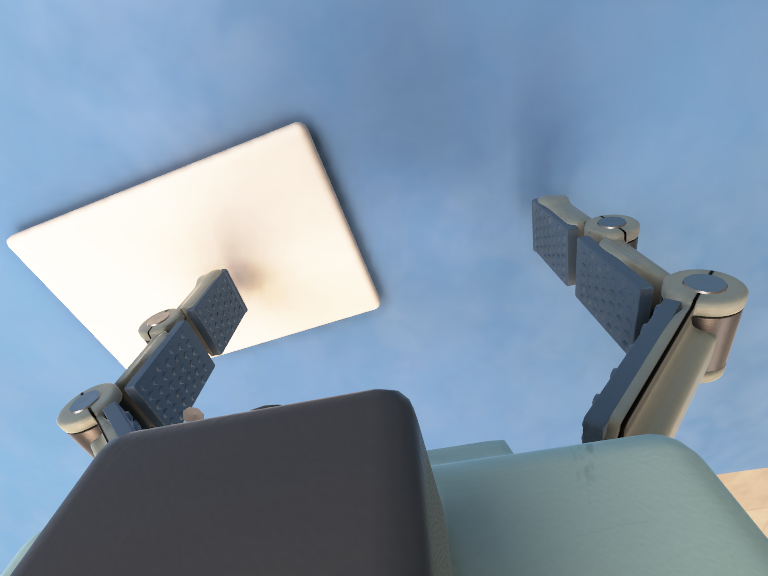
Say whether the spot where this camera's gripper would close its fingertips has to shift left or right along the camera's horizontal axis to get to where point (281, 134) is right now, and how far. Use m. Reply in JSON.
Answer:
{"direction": "left", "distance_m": 0.040}

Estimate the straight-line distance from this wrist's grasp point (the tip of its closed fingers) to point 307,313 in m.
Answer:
0.057

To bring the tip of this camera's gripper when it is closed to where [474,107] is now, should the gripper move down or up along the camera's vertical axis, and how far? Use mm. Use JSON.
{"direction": "up", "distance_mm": 64}

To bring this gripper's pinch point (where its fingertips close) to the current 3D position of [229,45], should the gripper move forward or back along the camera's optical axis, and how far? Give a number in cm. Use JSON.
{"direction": "back", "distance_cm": 2.4}

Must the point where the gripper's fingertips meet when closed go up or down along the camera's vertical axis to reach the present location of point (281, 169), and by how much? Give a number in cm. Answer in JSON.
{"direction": "up", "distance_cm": 3.8}

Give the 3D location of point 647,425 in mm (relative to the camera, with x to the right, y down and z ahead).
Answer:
(50, 26, 71)

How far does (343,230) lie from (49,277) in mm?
152

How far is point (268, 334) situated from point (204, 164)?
9.4 cm

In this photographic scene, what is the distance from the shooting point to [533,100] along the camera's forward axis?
16.0cm

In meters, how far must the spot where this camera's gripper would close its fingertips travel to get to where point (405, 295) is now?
0.044

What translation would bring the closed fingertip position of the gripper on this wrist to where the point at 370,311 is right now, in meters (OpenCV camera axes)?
(-0.005, 0.027, 0.043)

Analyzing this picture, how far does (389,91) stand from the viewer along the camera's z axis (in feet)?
0.515

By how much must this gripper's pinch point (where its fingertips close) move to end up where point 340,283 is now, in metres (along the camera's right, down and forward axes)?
(-0.020, 0.011, 0.022)

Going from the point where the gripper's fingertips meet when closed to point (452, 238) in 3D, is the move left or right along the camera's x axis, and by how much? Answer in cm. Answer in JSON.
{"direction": "right", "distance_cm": 3.8}

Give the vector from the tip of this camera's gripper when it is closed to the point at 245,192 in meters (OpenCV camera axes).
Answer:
(-0.060, -0.029, -0.003)

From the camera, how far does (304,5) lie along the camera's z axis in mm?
142

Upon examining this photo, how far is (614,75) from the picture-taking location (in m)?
0.155

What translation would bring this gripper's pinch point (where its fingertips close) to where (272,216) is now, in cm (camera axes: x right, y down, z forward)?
(-4.9, -2.0, 0.3)

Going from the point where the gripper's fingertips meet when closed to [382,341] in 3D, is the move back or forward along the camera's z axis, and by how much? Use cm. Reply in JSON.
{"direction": "forward", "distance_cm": 5.5}

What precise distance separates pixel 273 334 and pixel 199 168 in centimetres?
9.3
